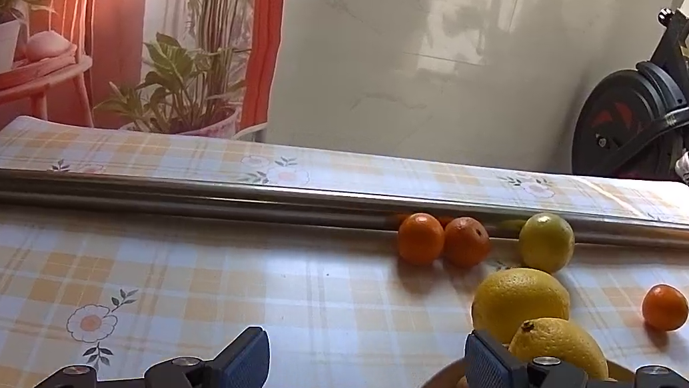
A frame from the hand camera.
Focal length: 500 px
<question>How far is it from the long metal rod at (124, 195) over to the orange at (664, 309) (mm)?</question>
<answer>421 millimetres.</answer>
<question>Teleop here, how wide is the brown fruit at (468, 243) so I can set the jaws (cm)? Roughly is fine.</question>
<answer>4 centimetres.</answer>
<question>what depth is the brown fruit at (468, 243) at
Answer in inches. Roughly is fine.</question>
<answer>14 inches.</answer>
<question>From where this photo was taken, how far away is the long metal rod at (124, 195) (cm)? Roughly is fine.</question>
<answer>34 centimetres.</answer>
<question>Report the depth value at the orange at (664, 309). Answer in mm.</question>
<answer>331 millimetres.</answer>
